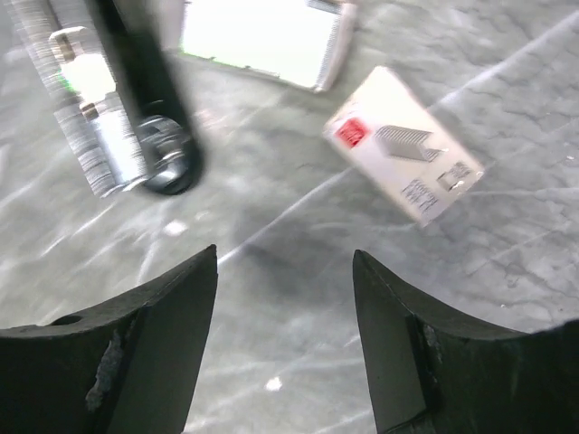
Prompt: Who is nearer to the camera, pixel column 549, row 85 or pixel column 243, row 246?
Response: pixel column 549, row 85

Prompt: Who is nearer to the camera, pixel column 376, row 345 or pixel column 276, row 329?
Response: pixel column 376, row 345

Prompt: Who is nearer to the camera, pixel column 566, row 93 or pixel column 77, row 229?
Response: pixel column 566, row 93

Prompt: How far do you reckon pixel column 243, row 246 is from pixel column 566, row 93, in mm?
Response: roughly 145 millimeters

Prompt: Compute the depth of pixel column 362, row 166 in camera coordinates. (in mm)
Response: roughly 133 millimeters

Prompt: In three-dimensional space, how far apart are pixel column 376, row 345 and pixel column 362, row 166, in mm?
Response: roughly 64 millimeters

